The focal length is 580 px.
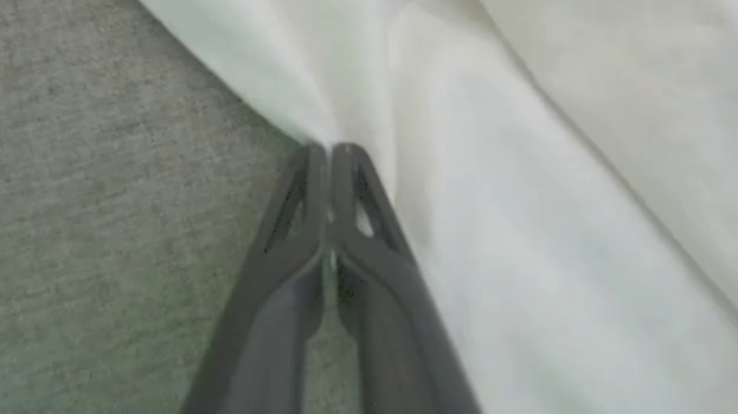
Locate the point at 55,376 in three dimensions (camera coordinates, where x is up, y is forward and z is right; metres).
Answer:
(-0.029, 0.098, -0.053)

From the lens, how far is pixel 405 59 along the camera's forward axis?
4.63 inches

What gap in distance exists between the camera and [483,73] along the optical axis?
4.83 inches

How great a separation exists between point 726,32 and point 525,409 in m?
0.087

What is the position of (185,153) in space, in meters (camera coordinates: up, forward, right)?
(0.010, 0.108, -0.035)

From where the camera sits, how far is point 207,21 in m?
0.108

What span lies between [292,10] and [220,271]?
52mm

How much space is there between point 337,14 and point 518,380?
78mm

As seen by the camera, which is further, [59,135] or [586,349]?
[586,349]

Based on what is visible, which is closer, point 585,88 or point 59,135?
point 59,135

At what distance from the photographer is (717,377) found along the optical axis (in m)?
0.134

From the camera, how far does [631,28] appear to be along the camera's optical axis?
0.409 feet

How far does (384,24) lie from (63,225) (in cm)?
7.2

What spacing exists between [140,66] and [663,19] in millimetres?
108

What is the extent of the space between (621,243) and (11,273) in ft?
0.388

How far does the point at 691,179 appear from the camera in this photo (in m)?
0.130

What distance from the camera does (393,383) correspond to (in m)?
0.068

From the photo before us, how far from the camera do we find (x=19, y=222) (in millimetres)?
98

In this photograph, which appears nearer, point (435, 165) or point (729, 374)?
point (435, 165)

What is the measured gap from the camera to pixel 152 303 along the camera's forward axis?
104 millimetres

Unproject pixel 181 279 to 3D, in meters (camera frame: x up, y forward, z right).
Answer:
(-0.013, 0.106, -0.034)
